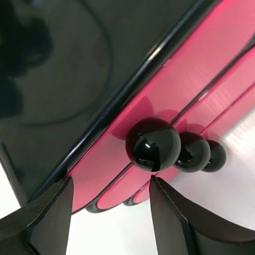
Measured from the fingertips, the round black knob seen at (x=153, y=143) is 0.036 m away.
